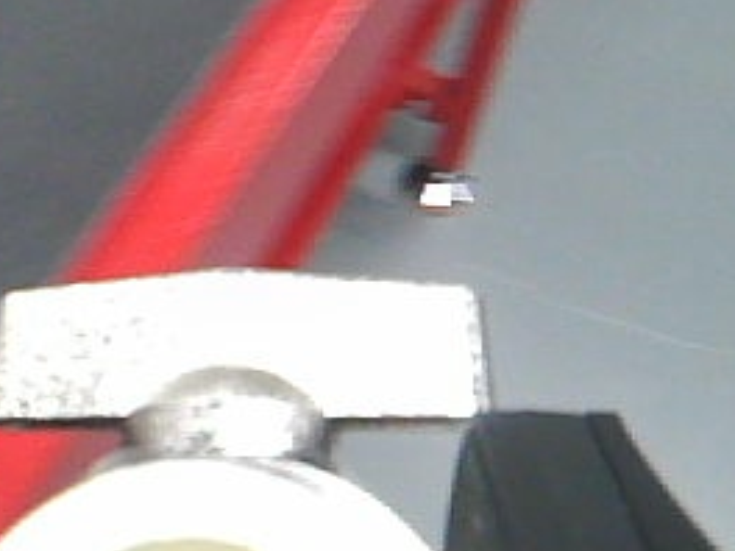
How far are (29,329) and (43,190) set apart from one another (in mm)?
328

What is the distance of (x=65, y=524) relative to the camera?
102 millimetres

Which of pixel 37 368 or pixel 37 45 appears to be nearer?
pixel 37 368

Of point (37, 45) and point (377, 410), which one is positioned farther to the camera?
point (37, 45)

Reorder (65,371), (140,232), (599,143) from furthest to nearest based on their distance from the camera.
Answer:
(599,143)
(140,232)
(65,371)

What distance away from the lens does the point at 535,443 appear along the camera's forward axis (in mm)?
108

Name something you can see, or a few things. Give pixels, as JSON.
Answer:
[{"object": "red side rail", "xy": [366, 6]}]

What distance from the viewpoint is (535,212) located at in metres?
1.89

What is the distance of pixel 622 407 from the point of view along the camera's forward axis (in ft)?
5.62

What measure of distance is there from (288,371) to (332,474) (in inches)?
0.43

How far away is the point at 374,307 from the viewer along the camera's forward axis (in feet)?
0.43

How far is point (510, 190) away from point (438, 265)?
177 mm

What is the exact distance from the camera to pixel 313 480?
106mm

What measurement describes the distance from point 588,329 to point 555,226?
16.6 cm

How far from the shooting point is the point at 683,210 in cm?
192.8

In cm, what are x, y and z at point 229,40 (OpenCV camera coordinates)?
(-5.1, -8.8, 50.9)

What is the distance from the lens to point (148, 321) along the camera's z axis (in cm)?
12.6

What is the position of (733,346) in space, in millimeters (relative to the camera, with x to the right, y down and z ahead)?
(449, 83, 1810)
